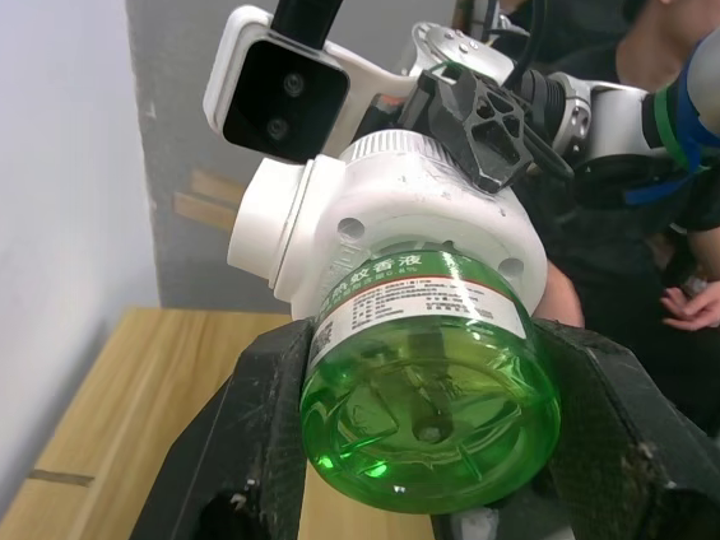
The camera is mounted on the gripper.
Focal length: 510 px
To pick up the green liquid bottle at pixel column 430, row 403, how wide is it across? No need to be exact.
Close to 4 cm.
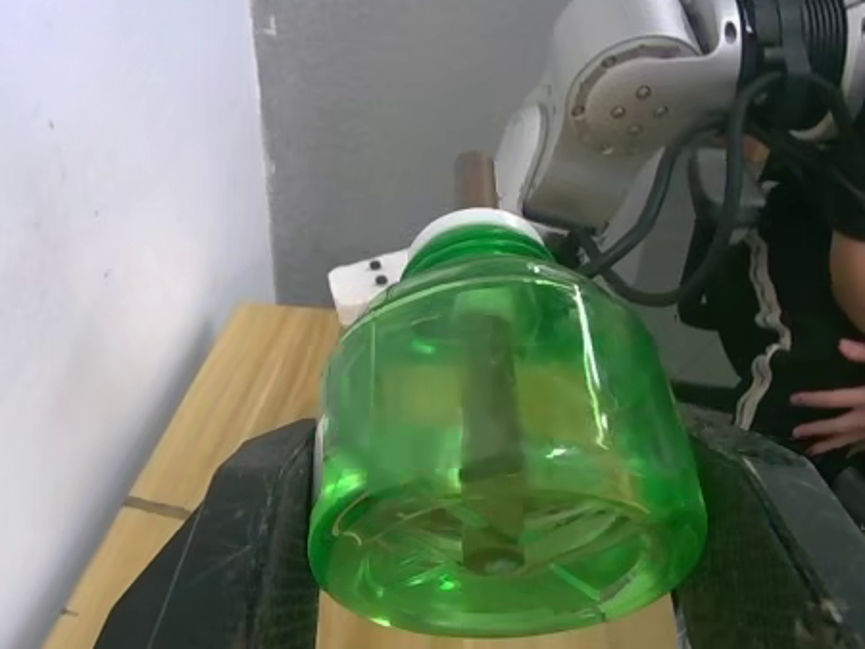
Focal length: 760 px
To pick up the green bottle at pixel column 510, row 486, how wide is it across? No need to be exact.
Close to 4 cm.
